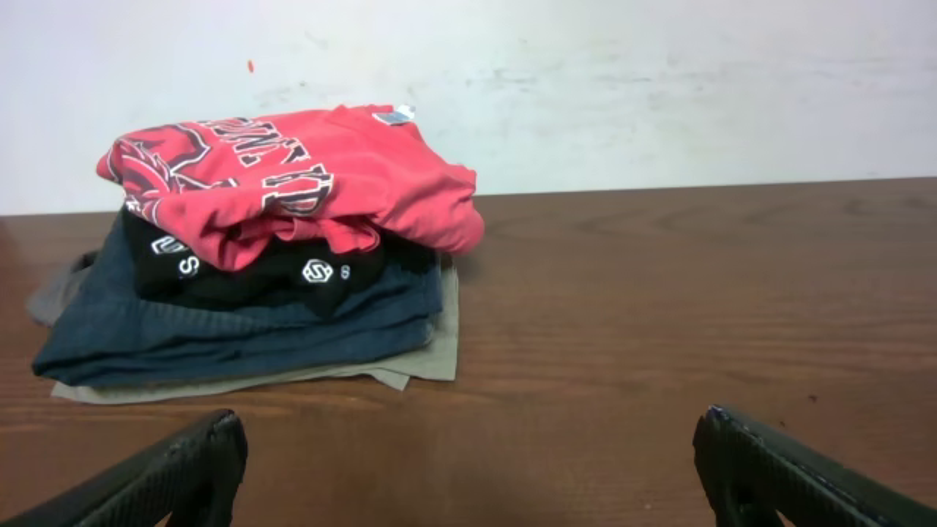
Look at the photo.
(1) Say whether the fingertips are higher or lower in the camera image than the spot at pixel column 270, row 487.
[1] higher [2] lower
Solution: [1]
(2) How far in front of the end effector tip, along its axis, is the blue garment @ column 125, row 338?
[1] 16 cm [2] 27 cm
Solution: [1]
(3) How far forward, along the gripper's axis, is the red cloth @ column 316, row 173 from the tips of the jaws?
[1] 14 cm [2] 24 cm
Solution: [2]
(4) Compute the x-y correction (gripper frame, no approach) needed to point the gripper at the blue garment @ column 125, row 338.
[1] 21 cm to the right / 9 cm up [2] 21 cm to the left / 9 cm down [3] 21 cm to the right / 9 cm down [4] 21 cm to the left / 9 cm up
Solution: [2]
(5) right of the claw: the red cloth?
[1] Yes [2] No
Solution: [2]
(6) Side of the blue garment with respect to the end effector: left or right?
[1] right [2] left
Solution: [2]
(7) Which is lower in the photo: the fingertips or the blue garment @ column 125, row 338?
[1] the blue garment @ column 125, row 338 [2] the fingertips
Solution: [2]
